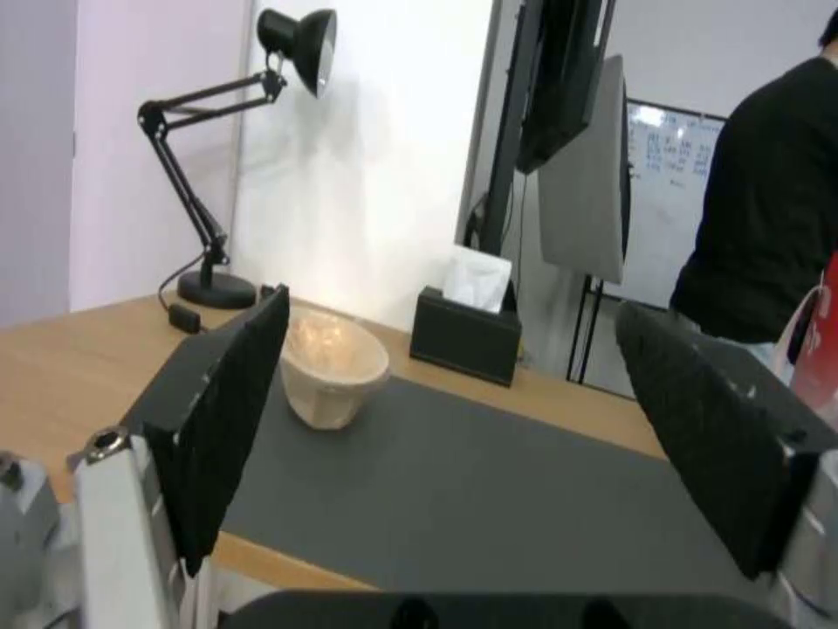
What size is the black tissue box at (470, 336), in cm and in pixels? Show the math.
Actual size ≈ 19.0 cm
Opposite edges: (415, 320), (517, 351)
Size in pixels = √((517 − 415)² + (351 − 320)²) = 107 px
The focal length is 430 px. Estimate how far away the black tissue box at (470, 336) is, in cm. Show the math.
Distance from the camera = focal length × actual size / size in pixels = 430 × 19.0 / 107 = 76.4 cm
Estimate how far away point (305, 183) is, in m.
0.959
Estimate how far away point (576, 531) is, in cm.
43.8
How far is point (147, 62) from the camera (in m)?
0.945
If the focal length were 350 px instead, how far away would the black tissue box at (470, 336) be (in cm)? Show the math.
Distance from the camera = focal length × actual size / size in pixels = 350 × 19.0 / 107 = 62.1 cm
